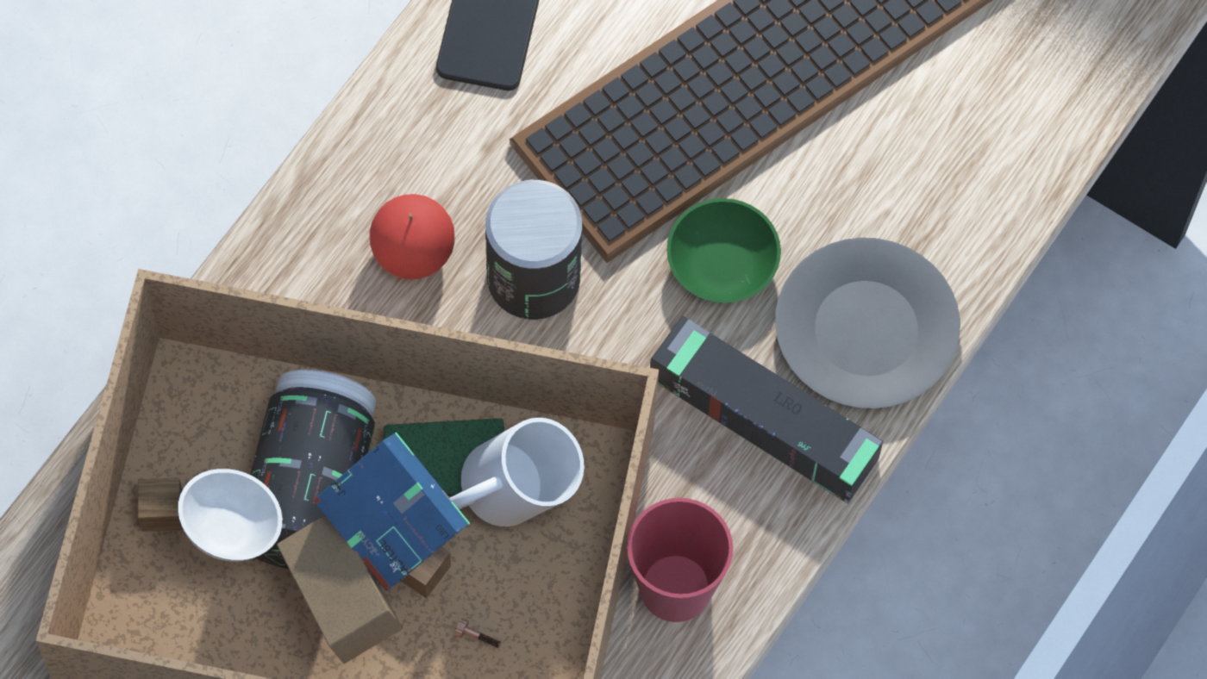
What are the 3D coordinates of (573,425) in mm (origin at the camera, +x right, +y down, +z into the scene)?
(-23, 67, 2848)

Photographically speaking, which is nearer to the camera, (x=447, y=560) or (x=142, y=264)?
(x=447, y=560)

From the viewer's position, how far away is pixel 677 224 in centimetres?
289.0

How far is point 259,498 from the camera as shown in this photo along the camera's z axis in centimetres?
273.1

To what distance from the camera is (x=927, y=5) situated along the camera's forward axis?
2.978 metres

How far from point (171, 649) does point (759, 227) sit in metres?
0.568

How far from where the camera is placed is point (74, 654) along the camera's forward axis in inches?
104.87

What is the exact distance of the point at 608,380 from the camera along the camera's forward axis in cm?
276.2

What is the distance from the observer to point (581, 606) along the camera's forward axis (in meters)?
2.791

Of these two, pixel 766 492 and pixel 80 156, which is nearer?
pixel 766 492

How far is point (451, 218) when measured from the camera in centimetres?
291.6

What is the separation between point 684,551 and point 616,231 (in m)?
0.271

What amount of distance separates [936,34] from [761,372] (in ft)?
1.132

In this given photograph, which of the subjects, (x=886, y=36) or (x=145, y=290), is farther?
(x=886, y=36)

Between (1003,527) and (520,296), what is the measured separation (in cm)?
100.6

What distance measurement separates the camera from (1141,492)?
89.79 inches

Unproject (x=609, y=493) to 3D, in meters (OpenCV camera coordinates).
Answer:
(0.004, 0.119, 2.827)
